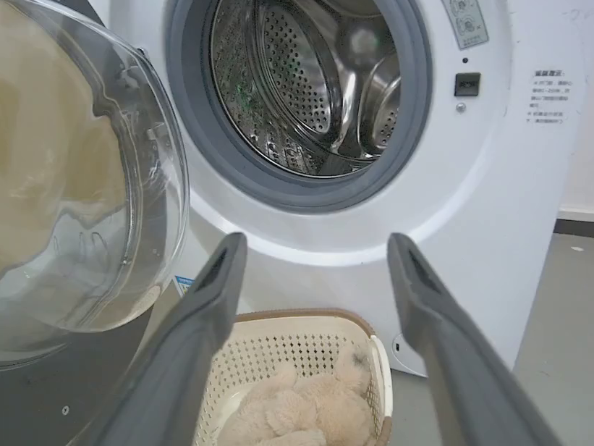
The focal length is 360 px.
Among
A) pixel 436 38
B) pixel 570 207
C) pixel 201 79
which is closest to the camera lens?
pixel 436 38

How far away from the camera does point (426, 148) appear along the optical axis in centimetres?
38.6

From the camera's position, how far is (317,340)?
0.575 metres

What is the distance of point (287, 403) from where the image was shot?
43.6cm

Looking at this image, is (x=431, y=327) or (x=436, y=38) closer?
(x=431, y=327)

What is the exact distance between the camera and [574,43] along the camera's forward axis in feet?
0.884

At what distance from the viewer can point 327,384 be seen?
1.583 feet

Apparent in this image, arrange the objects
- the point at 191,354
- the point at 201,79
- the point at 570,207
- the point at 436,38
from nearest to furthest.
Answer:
the point at 191,354 → the point at 436,38 → the point at 201,79 → the point at 570,207

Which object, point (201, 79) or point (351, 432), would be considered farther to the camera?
point (201, 79)

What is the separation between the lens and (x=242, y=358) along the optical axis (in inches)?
23.62

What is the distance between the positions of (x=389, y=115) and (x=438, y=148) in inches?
16.25

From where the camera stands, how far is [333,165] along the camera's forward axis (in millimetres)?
769

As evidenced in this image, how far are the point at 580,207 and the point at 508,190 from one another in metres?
0.622

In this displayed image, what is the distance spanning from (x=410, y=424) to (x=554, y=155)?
0.434 metres

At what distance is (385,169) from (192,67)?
0.957ft

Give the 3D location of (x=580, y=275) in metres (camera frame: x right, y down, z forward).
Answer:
(0.606, 0.112, 0.721)

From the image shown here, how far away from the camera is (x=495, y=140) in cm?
33.9

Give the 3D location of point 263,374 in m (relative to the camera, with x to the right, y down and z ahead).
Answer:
(-0.057, 0.263, 0.613)

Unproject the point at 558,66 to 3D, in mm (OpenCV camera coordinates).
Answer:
(219, -131, 282)

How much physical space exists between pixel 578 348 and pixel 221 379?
620 mm

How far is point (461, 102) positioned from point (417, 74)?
0.052m

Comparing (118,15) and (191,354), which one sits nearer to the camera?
(191,354)

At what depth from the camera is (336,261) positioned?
1.675 feet
